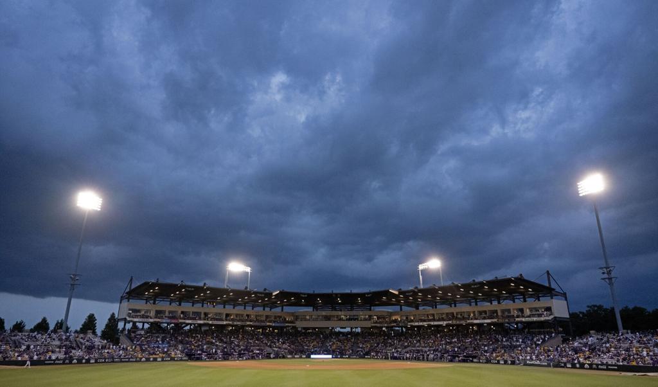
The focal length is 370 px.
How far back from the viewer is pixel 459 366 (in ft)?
158

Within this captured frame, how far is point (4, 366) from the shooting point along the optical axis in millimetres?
42312

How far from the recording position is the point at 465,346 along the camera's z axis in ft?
226

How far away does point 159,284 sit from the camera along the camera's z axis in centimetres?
7181

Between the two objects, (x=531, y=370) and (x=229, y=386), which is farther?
(x=531, y=370)

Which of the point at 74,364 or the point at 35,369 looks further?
the point at 74,364

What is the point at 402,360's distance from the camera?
66.9 meters

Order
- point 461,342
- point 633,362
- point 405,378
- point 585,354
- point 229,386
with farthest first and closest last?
1. point 461,342
2. point 585,354
3. point 633,362
4. point 405,378
5. point 229,386

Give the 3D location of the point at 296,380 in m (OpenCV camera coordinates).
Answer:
(-2.70, 15.55, 30.91)

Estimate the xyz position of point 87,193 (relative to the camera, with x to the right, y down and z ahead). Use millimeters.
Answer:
(-39664, -53, 60812)

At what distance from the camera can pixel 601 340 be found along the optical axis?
51656 millimetres

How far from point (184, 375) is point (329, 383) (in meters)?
14.9

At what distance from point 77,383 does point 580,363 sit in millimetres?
52303

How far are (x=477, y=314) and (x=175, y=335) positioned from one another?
64027 millimetres

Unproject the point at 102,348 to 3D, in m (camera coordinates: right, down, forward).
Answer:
(-35.48, 24.20, 58.09)

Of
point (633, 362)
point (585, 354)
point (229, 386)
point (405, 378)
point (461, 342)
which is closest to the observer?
point (229, 386)

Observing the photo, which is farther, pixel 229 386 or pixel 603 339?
pixel 603 339

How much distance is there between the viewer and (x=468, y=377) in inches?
1291

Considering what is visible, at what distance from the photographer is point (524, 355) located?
54625 mm

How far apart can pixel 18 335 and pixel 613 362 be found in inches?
3097

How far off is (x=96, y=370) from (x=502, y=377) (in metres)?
40.1

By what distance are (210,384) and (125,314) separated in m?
60.3

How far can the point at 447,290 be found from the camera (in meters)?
76.8
